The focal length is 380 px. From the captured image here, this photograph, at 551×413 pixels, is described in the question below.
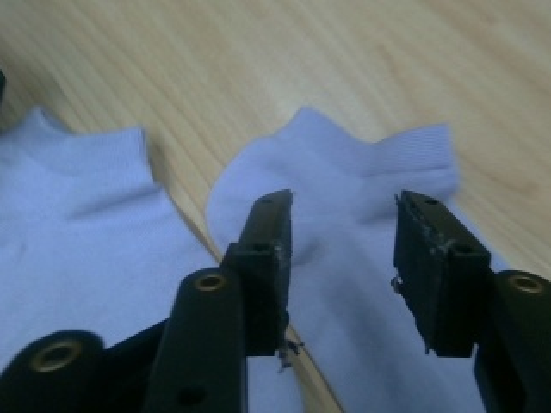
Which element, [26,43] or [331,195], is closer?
[331,195]

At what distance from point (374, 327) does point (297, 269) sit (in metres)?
0.04

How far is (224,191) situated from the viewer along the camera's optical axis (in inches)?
6.23

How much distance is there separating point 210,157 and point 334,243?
0.215 feet

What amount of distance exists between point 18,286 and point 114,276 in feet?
0.12

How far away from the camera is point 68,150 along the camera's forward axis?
161 millimetres

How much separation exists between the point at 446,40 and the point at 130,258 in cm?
17.8

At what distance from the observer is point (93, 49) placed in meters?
0.19

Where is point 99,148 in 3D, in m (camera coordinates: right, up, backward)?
(-0.071, 0.023, -0.157)

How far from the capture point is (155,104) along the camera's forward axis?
7.02 inches

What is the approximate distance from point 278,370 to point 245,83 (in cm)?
12.6

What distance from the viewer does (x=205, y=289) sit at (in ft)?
0.23

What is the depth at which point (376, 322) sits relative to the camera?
0.448 feet

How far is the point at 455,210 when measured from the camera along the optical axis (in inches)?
5.87

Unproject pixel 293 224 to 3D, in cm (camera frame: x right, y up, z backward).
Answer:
(0.8, -0.7, -15.2)

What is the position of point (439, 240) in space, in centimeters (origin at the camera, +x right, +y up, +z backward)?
(3.3, -0.7, -7.3)

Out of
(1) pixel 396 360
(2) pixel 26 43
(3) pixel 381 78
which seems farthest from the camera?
(2) pixel 26 43

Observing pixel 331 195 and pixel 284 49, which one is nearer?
pixel 331 195

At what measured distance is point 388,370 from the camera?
13.0 cm

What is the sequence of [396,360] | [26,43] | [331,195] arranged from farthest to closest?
[26,43] > [331,195] > [396,360]

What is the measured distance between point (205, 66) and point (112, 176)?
0.07 m

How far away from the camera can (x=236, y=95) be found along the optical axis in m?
0.18

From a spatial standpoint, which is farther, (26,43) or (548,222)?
(26,43)
